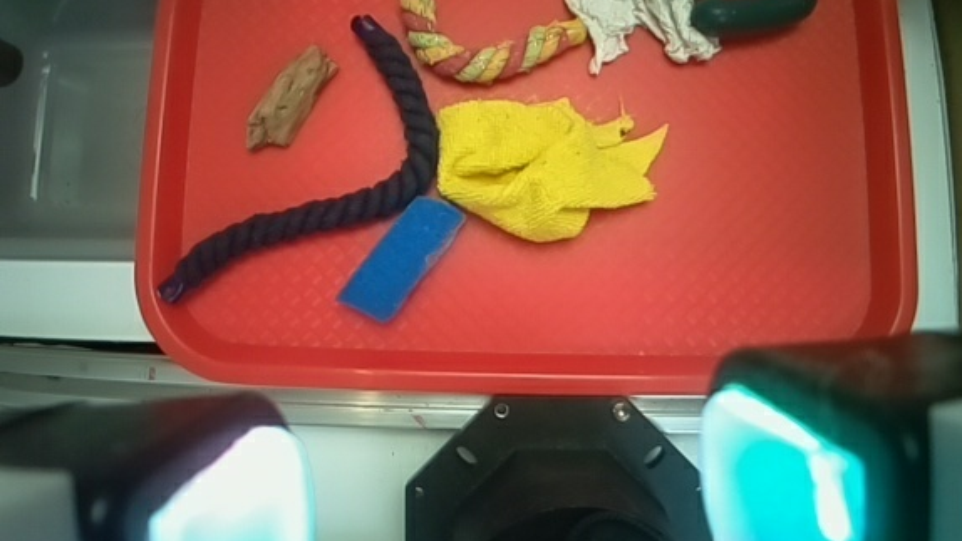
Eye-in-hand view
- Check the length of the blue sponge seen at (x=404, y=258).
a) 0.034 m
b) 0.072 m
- b
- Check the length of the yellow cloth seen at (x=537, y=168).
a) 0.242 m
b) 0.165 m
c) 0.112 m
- c
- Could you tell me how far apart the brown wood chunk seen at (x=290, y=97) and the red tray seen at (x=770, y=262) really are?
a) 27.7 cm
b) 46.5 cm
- a
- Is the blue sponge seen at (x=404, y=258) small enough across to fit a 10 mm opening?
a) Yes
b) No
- b
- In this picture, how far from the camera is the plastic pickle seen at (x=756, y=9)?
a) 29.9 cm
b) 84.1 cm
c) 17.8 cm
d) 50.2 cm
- a
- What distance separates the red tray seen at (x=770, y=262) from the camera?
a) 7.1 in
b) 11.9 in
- b
